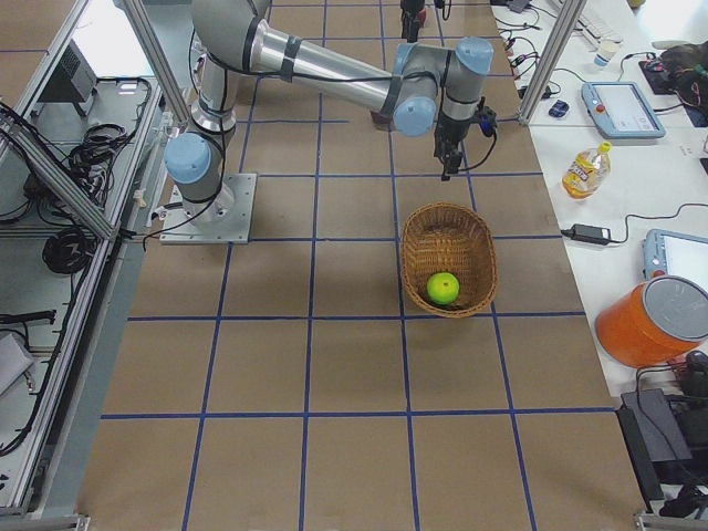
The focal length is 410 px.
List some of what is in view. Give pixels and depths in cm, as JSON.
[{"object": "aluminium side rack", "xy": [79, 143], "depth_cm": 225.9}, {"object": "dark blue checkered pouch", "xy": [559, 108], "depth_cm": 152.8}, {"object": "black power adapter", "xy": [578, 231], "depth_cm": 126.1}, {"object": "orange bucket with lid", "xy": [659, 320], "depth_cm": 91.5}, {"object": "aluminium frame post", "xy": [568, 21], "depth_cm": 110.2}, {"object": "paper cup", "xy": [607, 48], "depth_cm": 162.6}]
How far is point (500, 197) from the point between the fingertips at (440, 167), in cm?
29.2
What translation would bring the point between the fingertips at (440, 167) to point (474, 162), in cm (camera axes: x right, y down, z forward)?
16.0, -7.3, 24.7
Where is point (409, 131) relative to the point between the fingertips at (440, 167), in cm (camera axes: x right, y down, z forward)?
-12.0, -0.7, -28.2
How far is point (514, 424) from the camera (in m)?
0.93
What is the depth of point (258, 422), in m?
0.94
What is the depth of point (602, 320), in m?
1.10
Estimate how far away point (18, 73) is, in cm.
150.5
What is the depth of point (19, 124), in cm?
143.0
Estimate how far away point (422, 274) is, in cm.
110.4
